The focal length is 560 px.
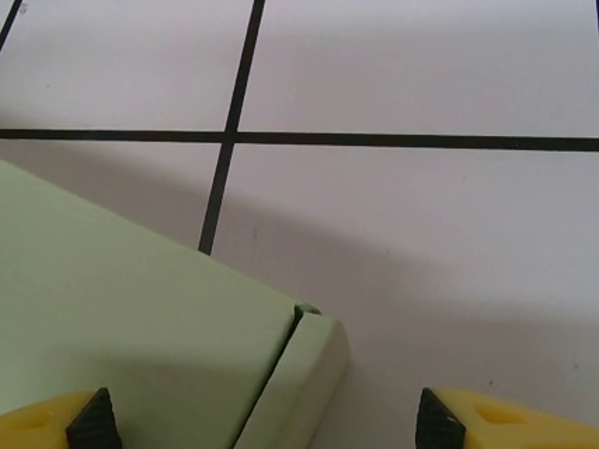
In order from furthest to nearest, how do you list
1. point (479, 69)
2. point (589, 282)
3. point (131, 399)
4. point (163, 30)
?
1. point (163, 30)
2. point (479, 69)
3. point (589, 282)
4. point (131, 399)

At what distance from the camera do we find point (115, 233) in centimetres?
10.9

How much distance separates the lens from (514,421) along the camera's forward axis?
7.9cm

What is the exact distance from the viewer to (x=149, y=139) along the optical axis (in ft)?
0.55

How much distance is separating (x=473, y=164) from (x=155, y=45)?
10.9 centimetres

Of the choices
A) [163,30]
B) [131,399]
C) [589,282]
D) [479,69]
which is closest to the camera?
[131,399]

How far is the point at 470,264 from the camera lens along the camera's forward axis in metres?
0.13

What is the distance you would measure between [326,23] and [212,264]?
101mm

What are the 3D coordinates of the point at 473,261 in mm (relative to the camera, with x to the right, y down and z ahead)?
(41, 9, 134)

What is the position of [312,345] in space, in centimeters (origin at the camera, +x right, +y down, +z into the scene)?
(0.2, 2.1, 9.6)

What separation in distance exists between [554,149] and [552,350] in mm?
50

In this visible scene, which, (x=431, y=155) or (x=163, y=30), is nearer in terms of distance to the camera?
(x=431, y=155)

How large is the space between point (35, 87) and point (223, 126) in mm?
75

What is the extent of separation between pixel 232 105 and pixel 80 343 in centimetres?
9.0

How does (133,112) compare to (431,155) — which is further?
(133,112)

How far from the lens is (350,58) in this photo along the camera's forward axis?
164 mm

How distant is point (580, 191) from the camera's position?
137 millimetres

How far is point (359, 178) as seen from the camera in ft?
0.49

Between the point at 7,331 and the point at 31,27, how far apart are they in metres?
0.14

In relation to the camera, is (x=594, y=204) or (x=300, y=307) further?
(x=594, y=204)

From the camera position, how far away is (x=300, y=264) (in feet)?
0.46

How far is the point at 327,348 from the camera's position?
0.326 feet

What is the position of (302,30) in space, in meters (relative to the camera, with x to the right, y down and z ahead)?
(0.001, -0.060, 0.172)
